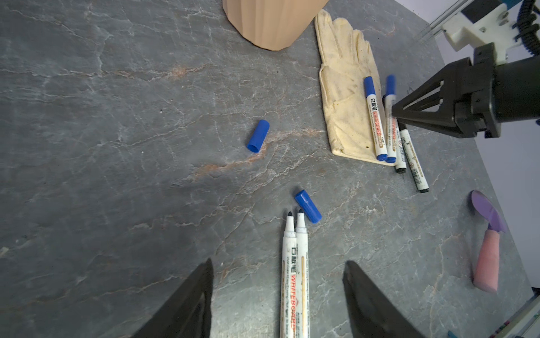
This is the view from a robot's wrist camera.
- What's the straight-line gap from fingertip to the white pen @ <302, 266> (inches)? Round it.
- 4 inches
- By how much, and which way, is the blue pen cap @ <368, 81> off to the side of the gripper (inches)? Round it.
- 6 inches right
- If we only count the gripper's forward direction, how far is the blue pen cap @ <368, 81> from the fingertips (inches)? Round it.
- 11 inches
- To center the gripper's aim on the blue pen cap @ <368, 81>, which vertical direction in the camera picture?
- Up
